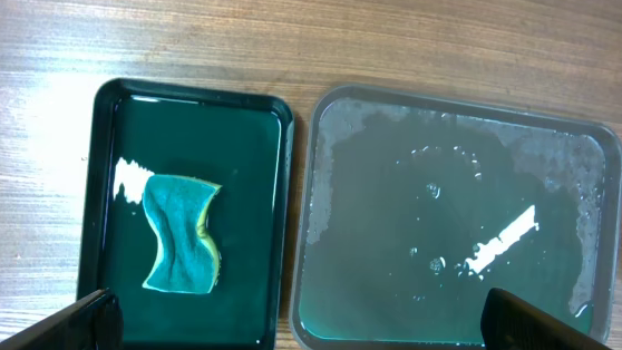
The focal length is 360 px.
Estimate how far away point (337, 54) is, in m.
0.405
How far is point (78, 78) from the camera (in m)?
0.362
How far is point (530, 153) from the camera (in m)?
0.441
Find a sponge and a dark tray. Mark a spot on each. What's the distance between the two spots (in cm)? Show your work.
Sponge: pixel (180, 196), depth ≈ 34.6 cm
Dark tray: pixel (211, 135), depth ≈ 37.8 cm
Gap across the image ≈ 6.6 cm
Depth gap = 37.8 − 34.6 = 3.2 cm
Distance = √(gap across the image² + depth gap²) = √(6.6² + 3.2²) = 7.3 cm
